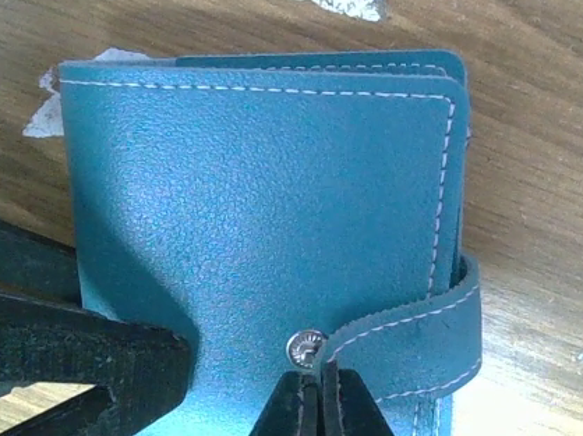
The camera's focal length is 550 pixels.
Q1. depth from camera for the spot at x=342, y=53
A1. 107 millimeters

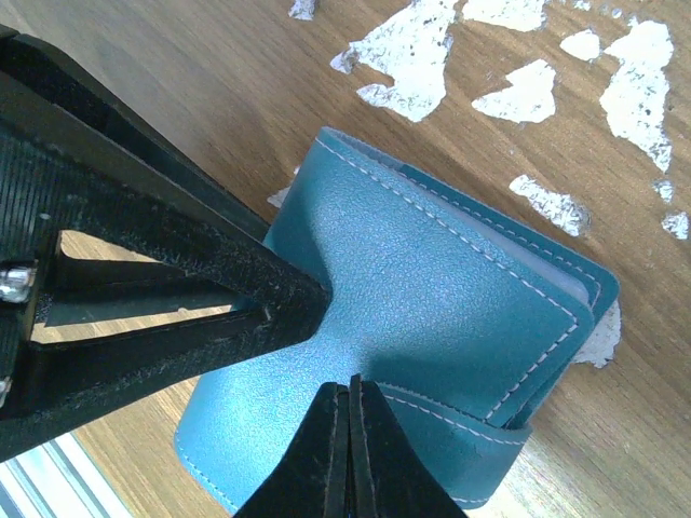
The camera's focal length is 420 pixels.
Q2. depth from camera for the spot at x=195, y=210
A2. 73 millimeters

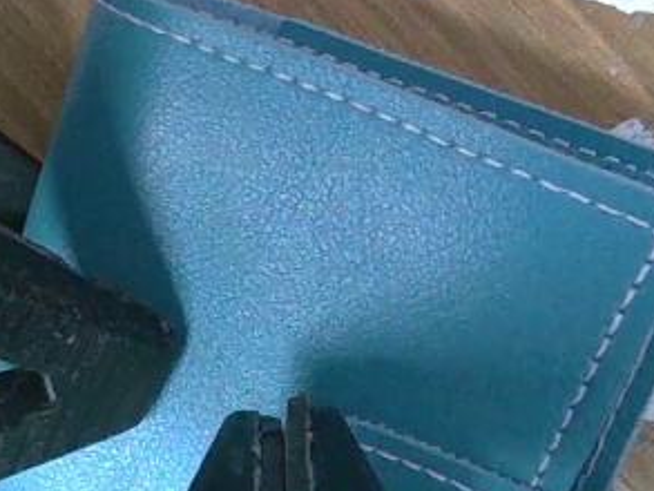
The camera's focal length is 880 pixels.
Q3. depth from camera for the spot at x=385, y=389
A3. 99 millimeters

